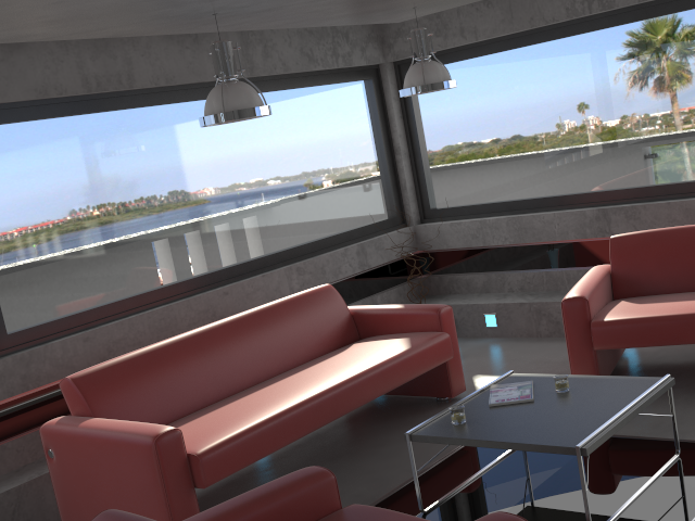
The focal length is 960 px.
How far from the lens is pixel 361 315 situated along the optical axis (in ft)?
22.5

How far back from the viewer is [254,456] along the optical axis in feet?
16.3

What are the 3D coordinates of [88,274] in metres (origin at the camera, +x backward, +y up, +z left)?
(-6.45, -0.09, 1.72)

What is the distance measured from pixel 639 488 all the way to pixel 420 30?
11.0 ft

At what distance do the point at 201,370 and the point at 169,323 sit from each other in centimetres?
101

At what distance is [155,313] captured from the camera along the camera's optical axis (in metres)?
6.66

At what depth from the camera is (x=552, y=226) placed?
800 centimetres

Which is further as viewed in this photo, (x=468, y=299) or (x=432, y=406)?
(x=468, y=299)

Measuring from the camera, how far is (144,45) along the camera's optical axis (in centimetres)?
672

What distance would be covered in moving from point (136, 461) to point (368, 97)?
4889 millimetres

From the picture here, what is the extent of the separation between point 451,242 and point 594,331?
292cm

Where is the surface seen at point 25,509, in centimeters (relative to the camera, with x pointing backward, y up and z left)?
(-550, -143, 184)

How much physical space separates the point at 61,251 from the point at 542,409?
3342 millimetres

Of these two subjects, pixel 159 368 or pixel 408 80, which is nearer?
pixel 159 368

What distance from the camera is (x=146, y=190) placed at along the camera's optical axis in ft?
22.5

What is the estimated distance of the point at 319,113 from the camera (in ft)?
27.1

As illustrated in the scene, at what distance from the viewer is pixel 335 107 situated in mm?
8404

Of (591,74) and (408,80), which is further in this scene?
(591,74)

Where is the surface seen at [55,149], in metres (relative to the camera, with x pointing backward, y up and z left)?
(-6.33, 0.72, 1.89)

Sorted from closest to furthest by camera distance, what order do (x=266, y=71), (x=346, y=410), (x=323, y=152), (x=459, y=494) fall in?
(x=459, y=494)
(x=346, y=410)
(x=266, y=71)
(x=323, y=152)

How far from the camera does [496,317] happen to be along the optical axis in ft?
26.5

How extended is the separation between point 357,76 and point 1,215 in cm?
365

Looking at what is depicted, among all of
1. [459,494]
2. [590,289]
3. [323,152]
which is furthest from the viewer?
[323,152]
